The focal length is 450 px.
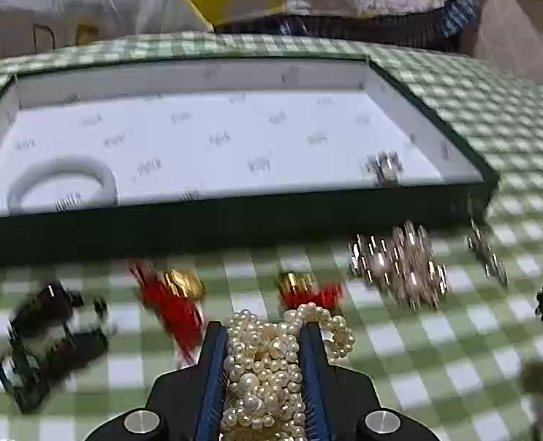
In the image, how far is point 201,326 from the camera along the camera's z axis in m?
0.189

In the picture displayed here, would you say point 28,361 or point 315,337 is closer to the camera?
point 315,337

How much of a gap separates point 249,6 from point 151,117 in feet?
1.374

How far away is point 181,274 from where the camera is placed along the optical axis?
0.693ft

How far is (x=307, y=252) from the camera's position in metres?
0.240

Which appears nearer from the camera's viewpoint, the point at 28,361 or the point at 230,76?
the point at 28,361

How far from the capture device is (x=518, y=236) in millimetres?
267

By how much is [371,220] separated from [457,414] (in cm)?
11.6

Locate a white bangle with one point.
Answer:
(63,186)

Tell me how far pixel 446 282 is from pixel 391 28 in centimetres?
104.4

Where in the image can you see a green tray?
(191, 234)

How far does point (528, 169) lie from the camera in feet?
1.125

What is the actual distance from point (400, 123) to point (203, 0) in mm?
396

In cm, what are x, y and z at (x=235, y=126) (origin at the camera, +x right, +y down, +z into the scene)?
(-2.7, -7.2, 34.2)

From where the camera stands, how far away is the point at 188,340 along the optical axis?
0.183 metres

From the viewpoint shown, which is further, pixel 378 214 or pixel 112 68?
pixel 112 68

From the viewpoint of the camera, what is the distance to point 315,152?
0.320 metres

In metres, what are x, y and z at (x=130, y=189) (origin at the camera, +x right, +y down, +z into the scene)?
(-0.087, -0.019, 0.268)

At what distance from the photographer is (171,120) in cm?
34.3

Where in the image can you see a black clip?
(56, 347)
